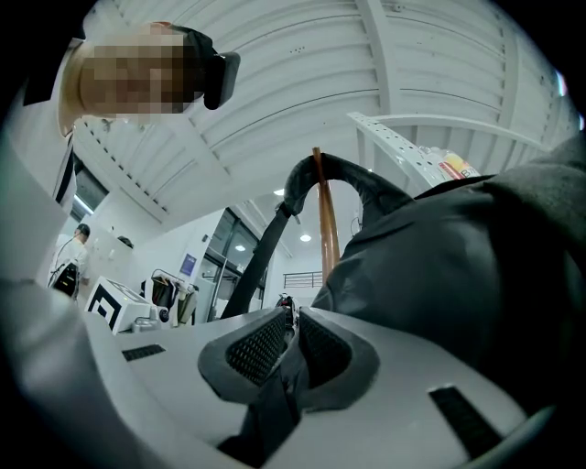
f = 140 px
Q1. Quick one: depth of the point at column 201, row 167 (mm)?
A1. 1386 mm

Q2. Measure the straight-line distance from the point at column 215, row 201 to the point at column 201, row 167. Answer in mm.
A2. 468 mm

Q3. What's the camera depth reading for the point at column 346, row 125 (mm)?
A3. 1031 mm

